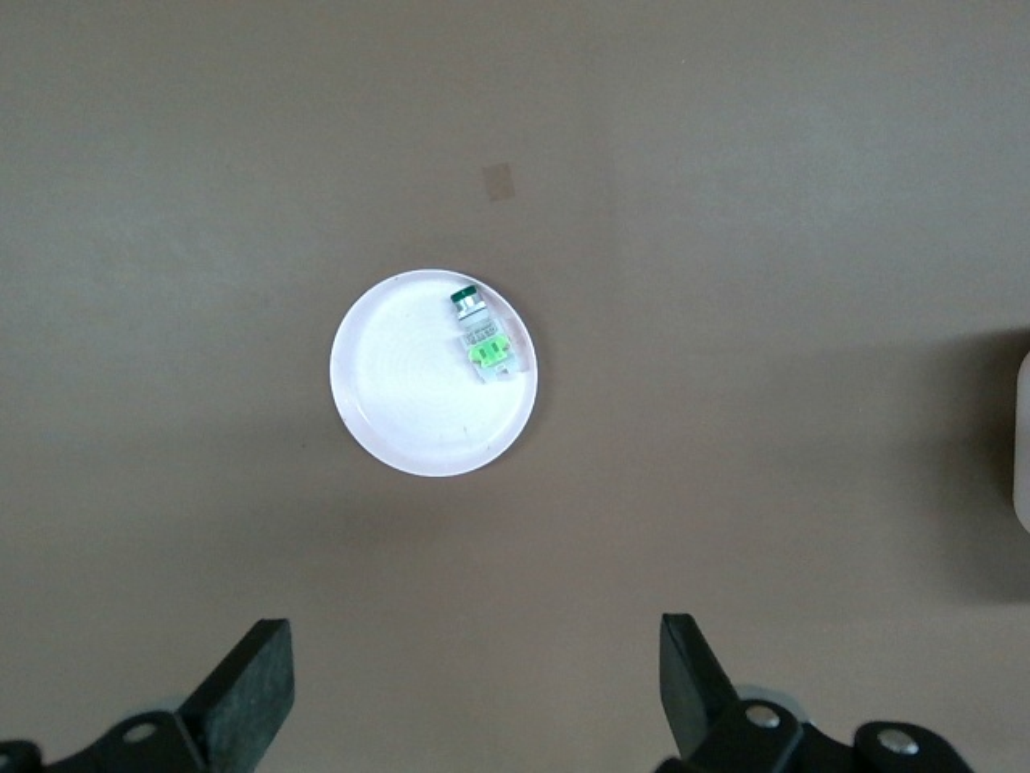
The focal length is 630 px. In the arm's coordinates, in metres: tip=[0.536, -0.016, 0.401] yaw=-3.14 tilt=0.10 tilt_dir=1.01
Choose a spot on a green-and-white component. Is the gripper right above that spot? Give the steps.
Green-and-white component: pixel (482, 340)
Spot straight below the gripper: (533, 385)
Offset right in the image ≈ -0.043 m
Offset up in the image ≈ 0.042 m
Image right, in the arm's axes = (cos(yaw), sin(yaw)) = (cos(-3.14), sin(-3.14)) = (-1.000, -0.002)
Image up, in the arm's axes = (-sin(yaw), cos(yaw)) = (0.002, -1.000)
Move = offset right × image right + offset up × image up = -0.043 × (-1.000, -0.002) + 0.042 × (0.002, -1.000) = (0.043, -0.042) m
New position = tip + move = (0.536, -0.016) + (0.043, -0.042) = (0.579, -0.058) m
Length of the move = √(0.043² + (-0.042)²) = 0.060 m
Lined up (within 0.02 m)? 0.060 ≥ 0.02, so no
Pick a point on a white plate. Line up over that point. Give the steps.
White plate: pixel (395, 403)
Spot straight below the gripper: (533, 385)
Offset right in the image ≈ -0.127 m
Offset up in the image ≈ -0.017 m
Image right, in the arm's axes = (cos(yaw), sin(yaw)) = (cos(-3.14), sin(-3.14)) = (-1.000, -0.002)
Image up, in the arm's axes = (-sin(yaw), cos(yaw)) = (0.002, -1.000)
Move = offset right × image right + offset up × image up = -0.127 × (-1.000, -0.002) + (-0.017) × (0.002, -1.000) = (0.127, 0.017) m
New position = tip + move = (0.536, -0.016) + (0.127, 0.017) = (0.663, 0.001) m
Length of the move = √(0.127² + 0.017²) = 0.128 m
Lined up already (within 0.02 m)? 0.128 ≥ 0.02, so no
